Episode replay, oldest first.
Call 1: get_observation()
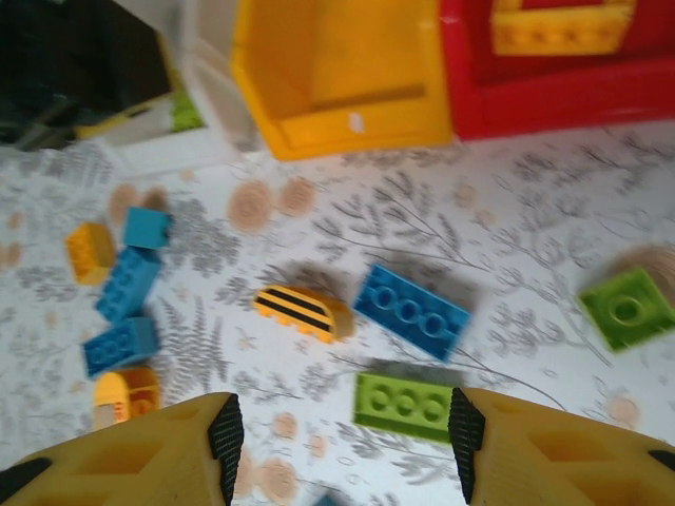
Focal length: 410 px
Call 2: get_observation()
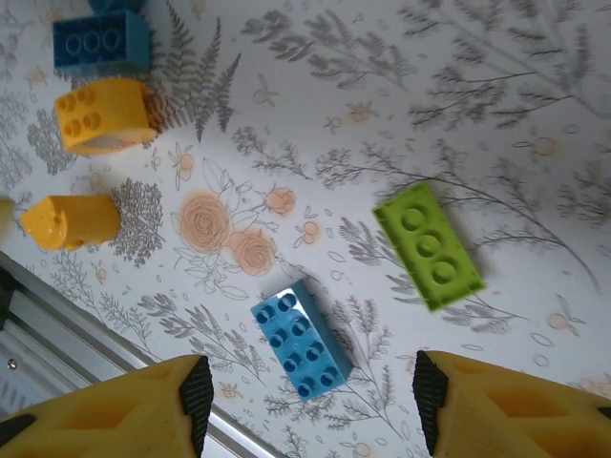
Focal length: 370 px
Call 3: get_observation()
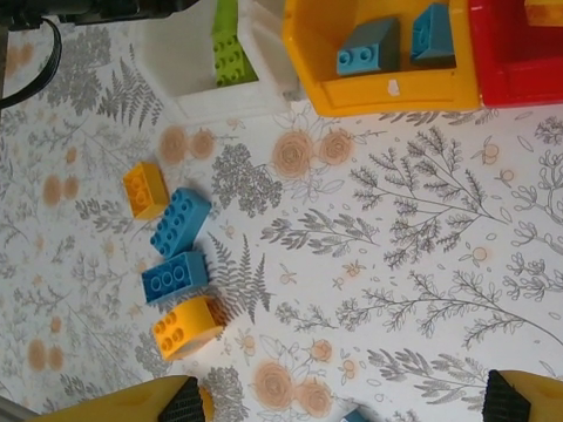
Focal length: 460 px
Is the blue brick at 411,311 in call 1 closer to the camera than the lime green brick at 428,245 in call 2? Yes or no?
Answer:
No
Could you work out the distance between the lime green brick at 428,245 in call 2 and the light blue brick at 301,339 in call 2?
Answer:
8.9 cm
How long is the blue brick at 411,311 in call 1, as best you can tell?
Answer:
6.3 cm
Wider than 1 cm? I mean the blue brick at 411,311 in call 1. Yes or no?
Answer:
Yes
